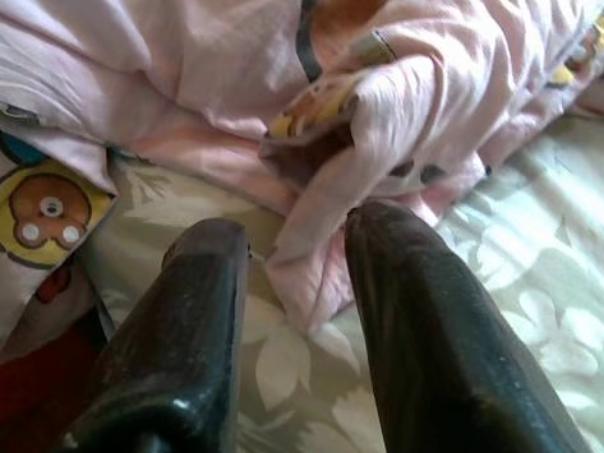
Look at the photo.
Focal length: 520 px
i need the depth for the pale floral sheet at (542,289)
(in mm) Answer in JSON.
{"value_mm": 275}
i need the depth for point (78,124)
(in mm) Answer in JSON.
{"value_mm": 283}
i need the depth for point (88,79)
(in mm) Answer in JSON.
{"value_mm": 279}
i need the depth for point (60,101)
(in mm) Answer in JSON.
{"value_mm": 272}
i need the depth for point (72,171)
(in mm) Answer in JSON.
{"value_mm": 305}
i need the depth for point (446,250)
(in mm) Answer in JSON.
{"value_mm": 79}
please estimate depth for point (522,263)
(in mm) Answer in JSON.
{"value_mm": 285}
